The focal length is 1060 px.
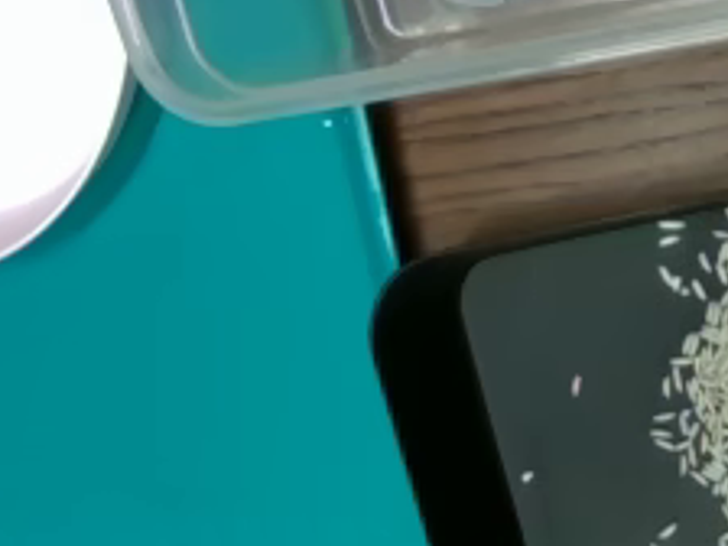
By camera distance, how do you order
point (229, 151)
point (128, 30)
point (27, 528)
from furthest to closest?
point (27, 528) > point (229, 151) > point (128, 30)

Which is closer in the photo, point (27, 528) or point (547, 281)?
point (547, 281)

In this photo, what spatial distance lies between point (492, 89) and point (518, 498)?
0.124m

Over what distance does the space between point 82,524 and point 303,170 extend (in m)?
0.159

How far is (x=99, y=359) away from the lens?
0.381 m

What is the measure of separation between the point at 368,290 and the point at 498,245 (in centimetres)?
5.2

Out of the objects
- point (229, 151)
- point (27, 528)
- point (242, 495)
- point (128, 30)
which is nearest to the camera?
point (128, 30)

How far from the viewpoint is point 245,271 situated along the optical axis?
0.348m

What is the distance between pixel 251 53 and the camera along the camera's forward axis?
241mm

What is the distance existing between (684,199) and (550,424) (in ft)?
0.259

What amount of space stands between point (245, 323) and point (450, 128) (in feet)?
0.312

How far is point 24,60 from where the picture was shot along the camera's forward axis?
0.362 meters

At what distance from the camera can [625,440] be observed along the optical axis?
304mm

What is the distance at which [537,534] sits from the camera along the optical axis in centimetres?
32.3

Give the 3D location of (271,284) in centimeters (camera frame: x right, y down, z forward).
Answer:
(-2.7, 0.3, 34.6)

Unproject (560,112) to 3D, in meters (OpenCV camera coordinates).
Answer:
(0.056, -0.046, 0.294)

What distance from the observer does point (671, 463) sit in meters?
0.299

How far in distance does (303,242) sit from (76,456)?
0.401 ft

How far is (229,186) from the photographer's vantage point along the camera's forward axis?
34.4cm

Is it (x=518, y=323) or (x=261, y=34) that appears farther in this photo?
(x=518, y=323)

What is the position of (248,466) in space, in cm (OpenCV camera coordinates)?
(-3.6, 6.4, 36.5)

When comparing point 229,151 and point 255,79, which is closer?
point 255,79

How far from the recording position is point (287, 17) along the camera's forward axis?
26.7 cm
